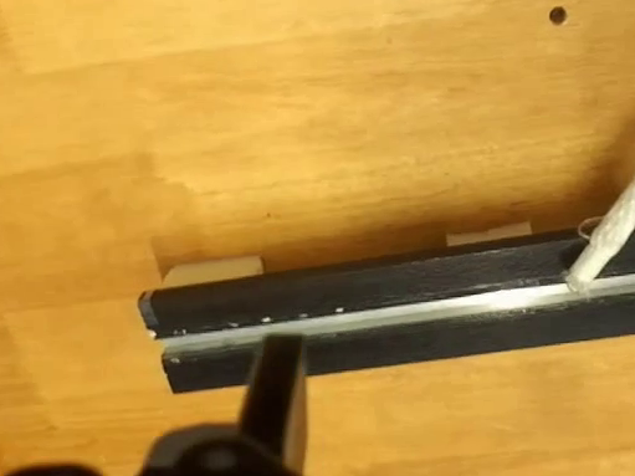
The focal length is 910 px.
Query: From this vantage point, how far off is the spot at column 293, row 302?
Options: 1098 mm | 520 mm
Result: 520 mm
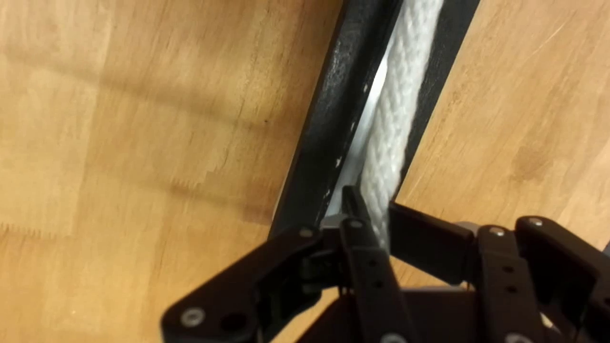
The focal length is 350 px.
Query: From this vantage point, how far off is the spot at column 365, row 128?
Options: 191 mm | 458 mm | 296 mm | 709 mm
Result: 191 mm
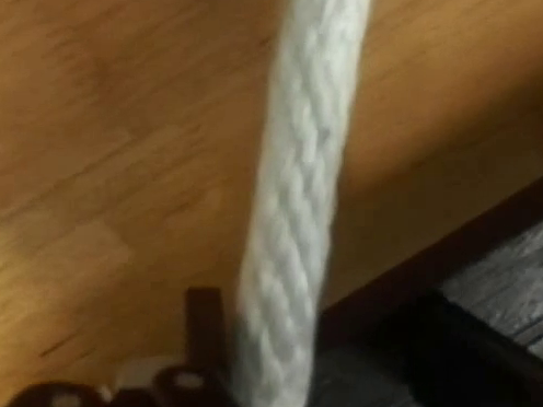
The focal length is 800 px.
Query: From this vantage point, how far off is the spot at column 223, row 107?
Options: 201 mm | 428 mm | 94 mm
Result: 201 mm
